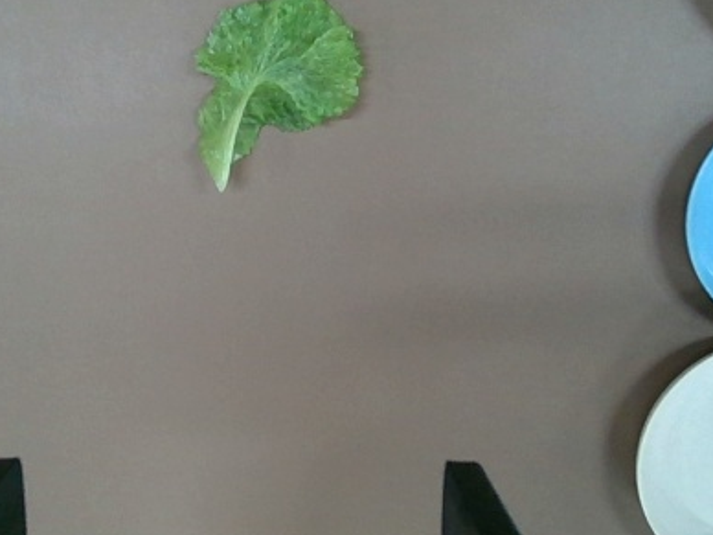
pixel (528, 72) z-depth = 58.9 cm
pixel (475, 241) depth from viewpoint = 61.3 cm
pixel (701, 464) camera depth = 66.0 cm
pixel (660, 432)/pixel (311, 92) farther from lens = pixel (660, 432)
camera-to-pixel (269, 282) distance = 60.6 cm
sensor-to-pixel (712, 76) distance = 60.2 cm
